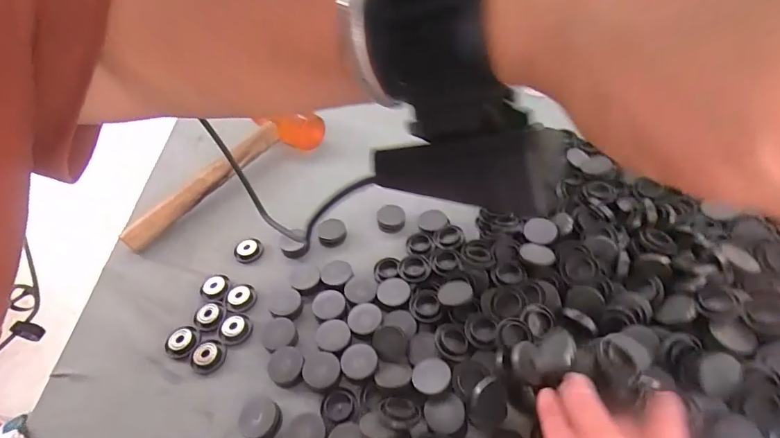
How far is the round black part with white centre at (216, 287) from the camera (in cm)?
44.9
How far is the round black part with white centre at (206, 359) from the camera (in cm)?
39.5
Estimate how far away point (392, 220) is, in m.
0.488
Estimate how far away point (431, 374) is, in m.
0.355
